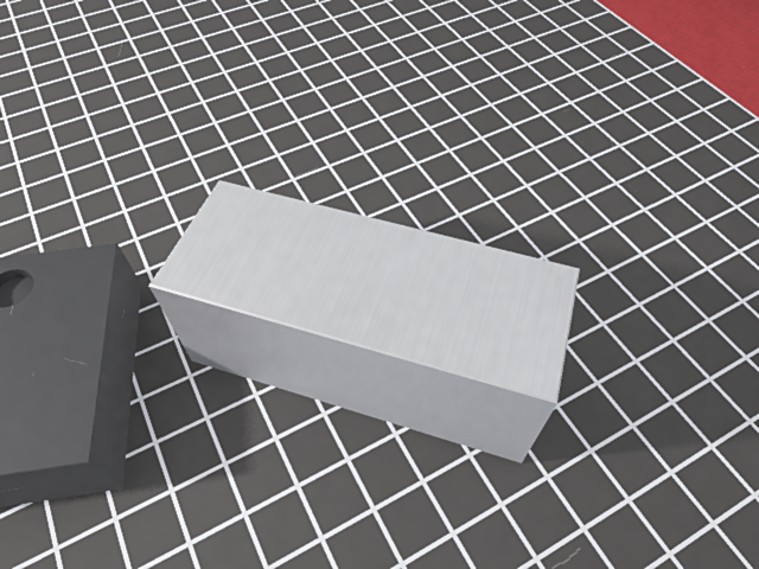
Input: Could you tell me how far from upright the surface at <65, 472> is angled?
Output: 1°
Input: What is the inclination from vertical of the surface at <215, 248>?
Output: 90°
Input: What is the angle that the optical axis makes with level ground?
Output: 55°
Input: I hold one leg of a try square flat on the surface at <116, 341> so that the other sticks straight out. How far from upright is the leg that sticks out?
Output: 90°
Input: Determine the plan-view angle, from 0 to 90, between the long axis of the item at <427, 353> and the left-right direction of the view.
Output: 18°
